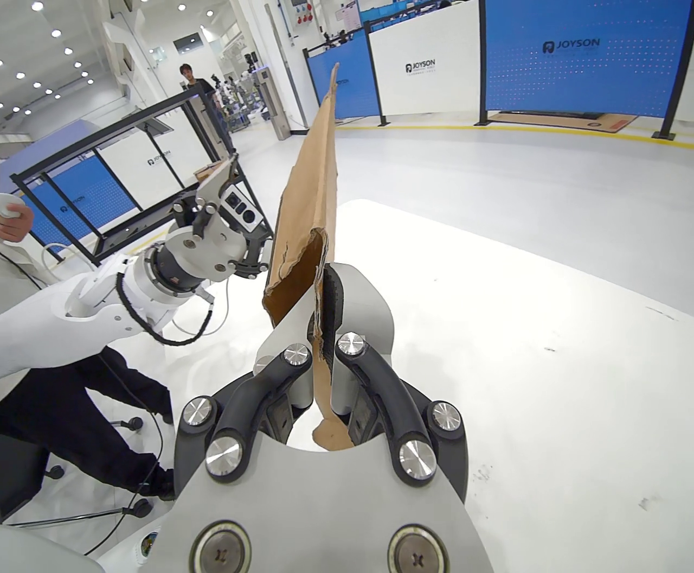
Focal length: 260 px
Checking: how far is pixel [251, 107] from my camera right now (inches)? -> 175.0 inches.
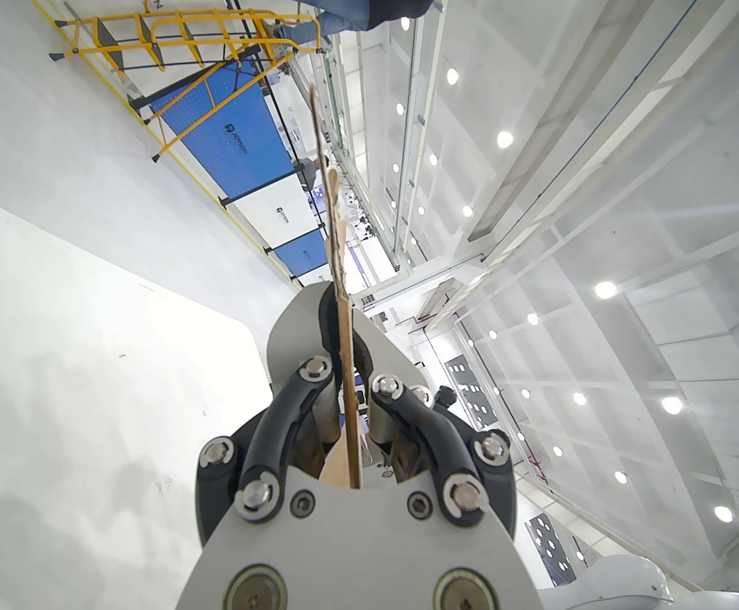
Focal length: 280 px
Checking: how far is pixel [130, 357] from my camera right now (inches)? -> 13.7 inches.
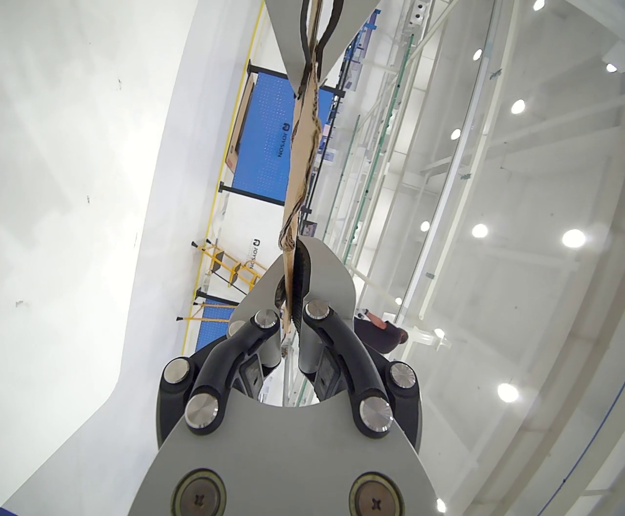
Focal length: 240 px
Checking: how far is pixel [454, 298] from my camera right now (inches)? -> 152.1 inches.
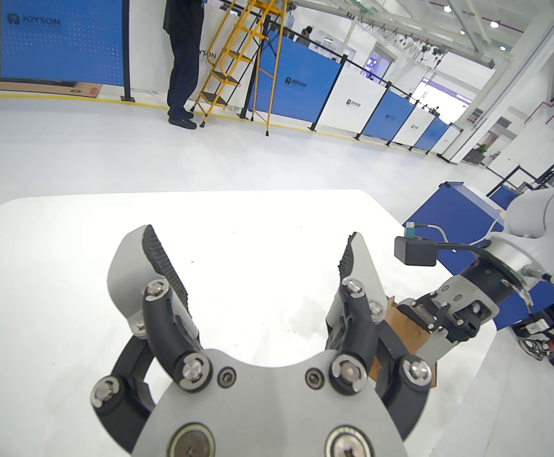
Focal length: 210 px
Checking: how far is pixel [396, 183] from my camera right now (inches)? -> 125.2 inches.
